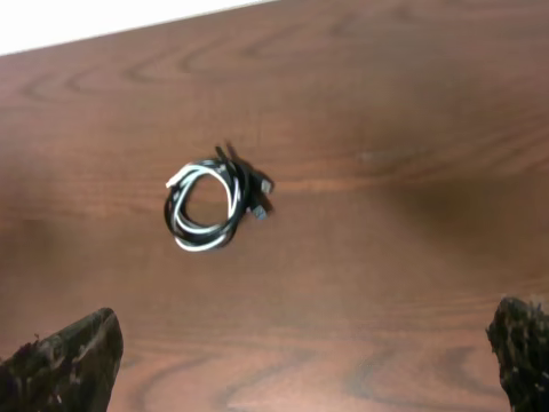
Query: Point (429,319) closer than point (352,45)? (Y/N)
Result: Y
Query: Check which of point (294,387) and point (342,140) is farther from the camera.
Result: point (342,140)
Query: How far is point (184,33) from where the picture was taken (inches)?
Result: 24.1 in
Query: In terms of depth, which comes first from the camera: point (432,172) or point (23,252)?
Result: point (432,172)
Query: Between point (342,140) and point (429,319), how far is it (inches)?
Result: 9.3 in
